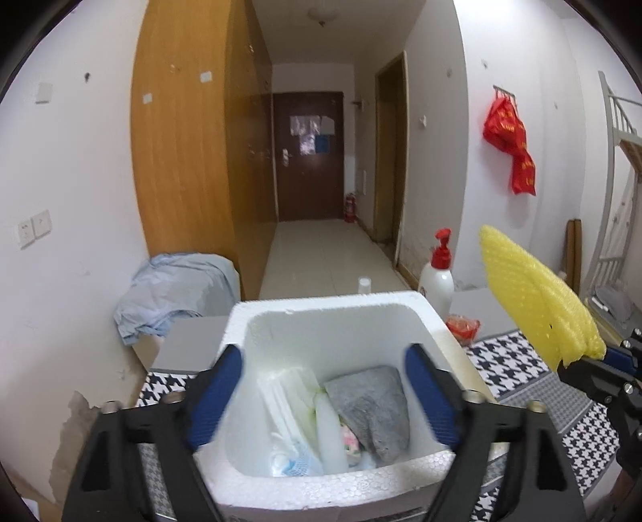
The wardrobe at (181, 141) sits 965mm from the camera.
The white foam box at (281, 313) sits 212mm from the camera.
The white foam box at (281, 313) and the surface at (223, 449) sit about 129mm from each other.
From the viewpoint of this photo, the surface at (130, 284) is 1025mm away.
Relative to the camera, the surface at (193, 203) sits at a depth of 1137mm.
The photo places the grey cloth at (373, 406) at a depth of 211mm.
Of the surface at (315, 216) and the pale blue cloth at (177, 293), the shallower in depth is the pale blue cloth at (177, 293).
